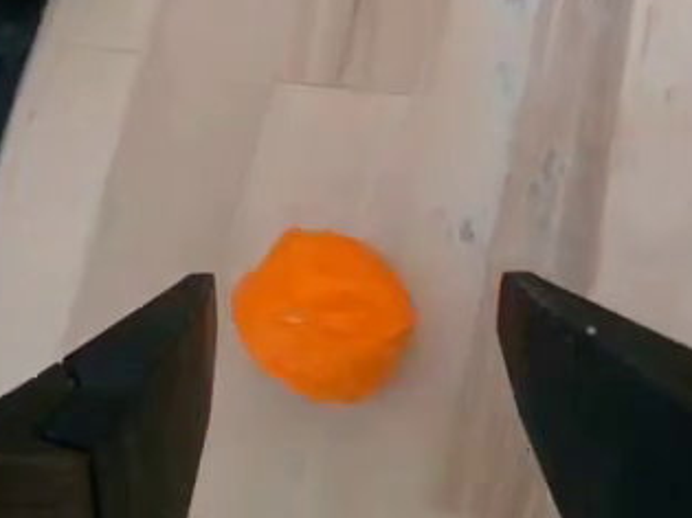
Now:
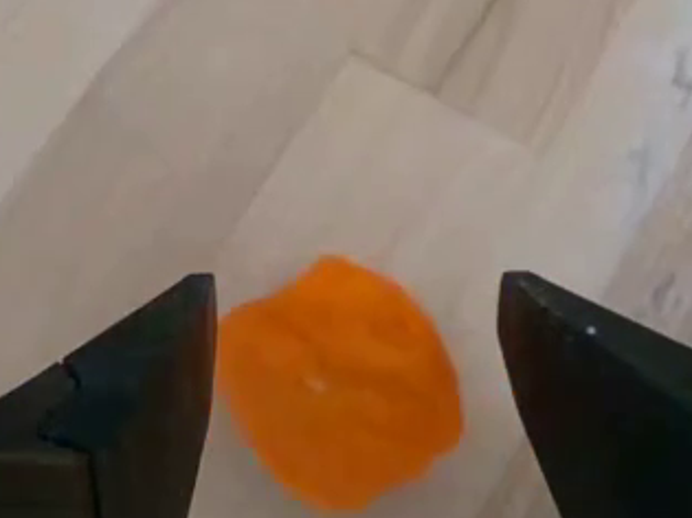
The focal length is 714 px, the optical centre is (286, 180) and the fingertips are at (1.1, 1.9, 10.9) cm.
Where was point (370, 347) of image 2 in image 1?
[334, 287]
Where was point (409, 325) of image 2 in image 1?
[361, 264]
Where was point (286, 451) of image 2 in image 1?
[295, 374]
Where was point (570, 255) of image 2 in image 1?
[471, 164]
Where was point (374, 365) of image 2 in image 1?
[340, 299]
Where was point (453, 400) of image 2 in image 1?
[408, 309]
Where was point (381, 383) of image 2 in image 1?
[349, 310]
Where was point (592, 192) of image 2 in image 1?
[473, 109]
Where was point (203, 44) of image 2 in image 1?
[170, 118]
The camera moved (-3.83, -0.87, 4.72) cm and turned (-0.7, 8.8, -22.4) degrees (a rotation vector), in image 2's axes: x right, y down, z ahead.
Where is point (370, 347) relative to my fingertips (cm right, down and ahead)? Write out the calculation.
Same point in image 1: (334, 287)
Lens distortion: small
With the camera's turn undone = (334, 287) rotated by (0.7, -8.8, 22.4) degrees = (184, 268)
Shift in x = 184 − 370 = -186 px
Pixels from centre = 184 − 286 = -102 px
Depth = (focal length × move right − pixels from centre × move ahead) ÷ shift = (714 × (-3.83) − (-102) × 4.72) ÷ (-186) = (-2734.62 − (-481.44)) ÷ (-186) = -2253.18 ÷ (-186) = 12.1 cm
Right of the camera = (x − centre x) × depth ÷ focal length = (370 − 286) × 12.1 ÷ 714 = 1.4 cm
Down from the camera = (y − centre y) × depth ÷ focal length = (347 − 180) × 12.1 ÷ 714 = 2.8 cm
Offset = (right, down, depth) − fingertips = (1.4, 2.8, 12.1) − (1.1, 1.9, 10.9) = (0.3, 0.9, 1.2) cm
Between the fingers? maybe
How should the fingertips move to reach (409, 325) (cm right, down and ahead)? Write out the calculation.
Same point in image 1: (361, 264)
Lens distortion: small
With the camera's turn undone = (361, 264) rotated by (0.7, -8.8, 22.4) degrees = (218, 256)
Shift in x = 218 − 409 = -191 px
Pixels from centre = 218 − 286 = -68 px
Depth = (focal length × move right − pixels from centre × move ahead) ÷ shift = (714 × (-3.83) − (-68) × 4.72) ÷ (-191) = (-2734.62 − (-320.96)) ÷ (-191) = -2413.66 ÷ (-191) = 12.6 cm
Right of the camera = (x − centre x) × depth ÷ focal length = (409 − 286) × 12.6 ÷ 714 = 2.2 cm
Down from the camera = (y − centre y) × depth ÷ focal length = (325 − 180) × 12.6 ÷ 714 = 2.6 cm
Offset = (right, down, depth) − fingertips = (2.2, 2.6, 12.6) − (1.1, 1.9, 10.9) = (1.1, 0.7, 1.7) cm
Between the fingers? maybe
